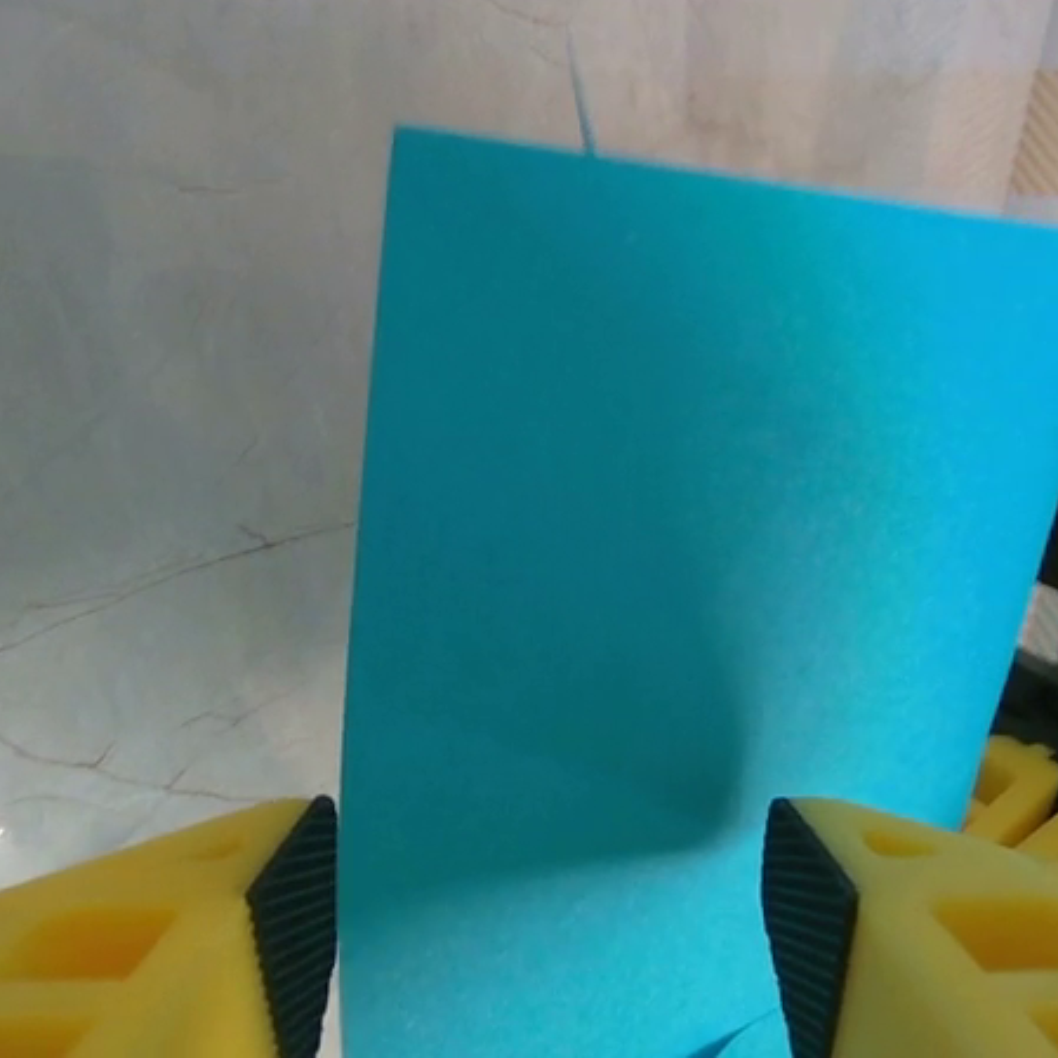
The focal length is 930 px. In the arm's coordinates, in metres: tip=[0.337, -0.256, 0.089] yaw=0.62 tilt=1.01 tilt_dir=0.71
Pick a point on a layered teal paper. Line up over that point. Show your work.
Layered teal paper: pixel (722, 444)
Where the gripper would land: (521, 833)
Gap right in the picture ≈ 0.018 m
Gap up in the picture ≈ 0.040 m
Picture right, in the arm's axes = (cos(yaw), sin(yaw)) = (cos(0.62), sin(0.62)) = (0.814, 0.581)
Picture up, in the arm's axes = (-sin(yaw), cos(yaw)) = (-0.581, 0.814)
Move = gap right × picture right + gap up × picture up = 0.018 × (0.814, 0.581) + 0.040 × (-0.581, 0.814) = (-0.009, 0.043) m
New position = tip + move = (0.337, -0.256) + (-0.009, 0.043) = (0.328, -0.213) m
Distance to move = √((-0.009)² + 0.043²) = 0.044 m
Already lined up (within 0.02 m)? 0.044 ≥ 0.02, so no
